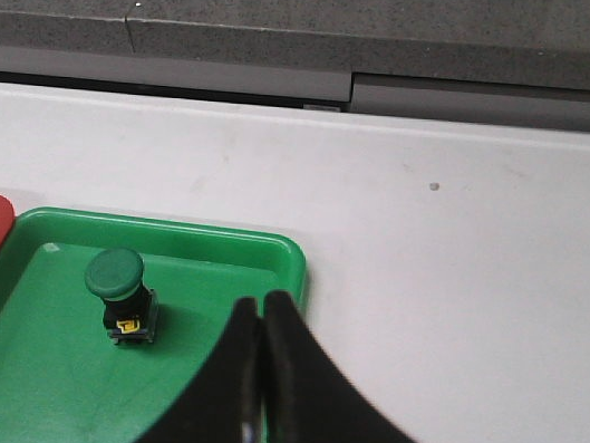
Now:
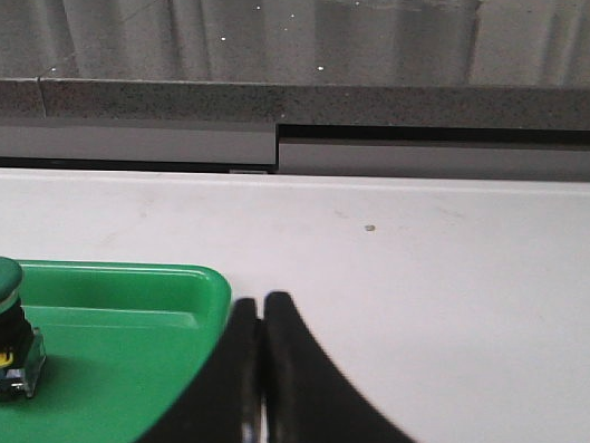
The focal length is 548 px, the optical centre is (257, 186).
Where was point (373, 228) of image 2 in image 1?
[437, 186]
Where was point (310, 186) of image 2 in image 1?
[381, 131]
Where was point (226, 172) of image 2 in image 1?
[301, 107]
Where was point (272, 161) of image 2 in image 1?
[346, 98]
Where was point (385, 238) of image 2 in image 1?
[448, 199]
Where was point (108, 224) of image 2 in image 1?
[195, 167]
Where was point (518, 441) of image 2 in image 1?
[531, 415]
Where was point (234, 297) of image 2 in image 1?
[307, 256]
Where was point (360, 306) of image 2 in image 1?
[416, 274]
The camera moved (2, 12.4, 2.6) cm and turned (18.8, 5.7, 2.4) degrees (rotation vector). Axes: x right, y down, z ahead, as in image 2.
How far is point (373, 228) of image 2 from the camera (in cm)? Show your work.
Match in image 1: (437, 186)
Lens distortion: small
Corrected for the turn = (437, 186) rotated by (-18.8, -5.7, -2.4) degrees = (389, 363)
Shift in y = 363 - 228 = 135 px
Pixels from centre = 363 - 186 = 177 px
Depth = (focal length * move down - pixels from centre * move ahead) / shift = (548 * 12.4 - 177 * 2.6) / 135 = (6795.2 - 460.2) / 135 = 6335 / 135 = 46.9 cm
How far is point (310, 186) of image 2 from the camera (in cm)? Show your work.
Match in image 1: (381, 131)
Lens distortion: small
Corrected for the turn = (381, 131) rotated by (-18.8, -5.7, -2.4) degrees = (328, 309)
Shift in y = 309 - 186 = 123 px
Pixels from centre = 309 - 186 = 123 px
Depth = (focal length * move down - pixels from centre * move ahead) / shift = (548 * 12.4 - 123 * 2.6) / 123 = (6795.2 - 319.8) / 123 = 6475.4 / 123 = 52.6 cm
